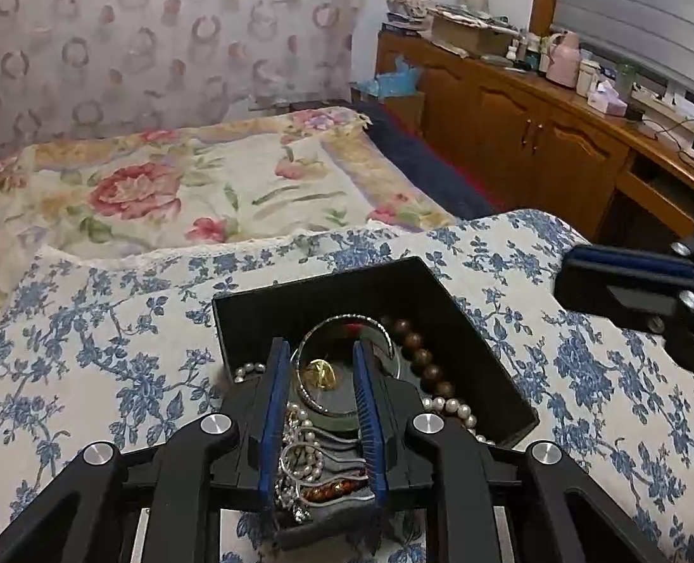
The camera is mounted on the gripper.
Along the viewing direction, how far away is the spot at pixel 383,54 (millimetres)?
It's 1922 mm away.

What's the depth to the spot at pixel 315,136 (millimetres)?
The spot at pixel 315,136 sits about 1162 mm away.

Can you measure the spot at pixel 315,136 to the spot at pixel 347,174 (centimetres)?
It comes to 25.4 cm.

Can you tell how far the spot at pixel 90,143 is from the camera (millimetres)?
About 998 mm from the camera.

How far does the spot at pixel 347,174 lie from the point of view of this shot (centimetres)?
100.5 cm.

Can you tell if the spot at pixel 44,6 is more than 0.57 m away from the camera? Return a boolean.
True

